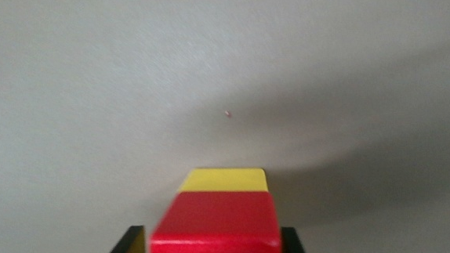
**how far is the yellow block at (223, 181) in front of gripper along the direction its pointing
Use a full sentence.**
The yellow block at (223, 181) lies ahead of the gripper tips, along the gripper axis, by 2.3 cm.

**In tool terms, how much left/right and up/down until the tool tip points at the yellow block at (223, 181)? Use a full sentence.**
To line the gripper up with the yellow block at (223, 181), it should move 0.5 cm right and 2.6 cm up.

**Is the red block at (217, 247) less than 2.8 cm from the gripper's fingertips? (yes/no)**
No

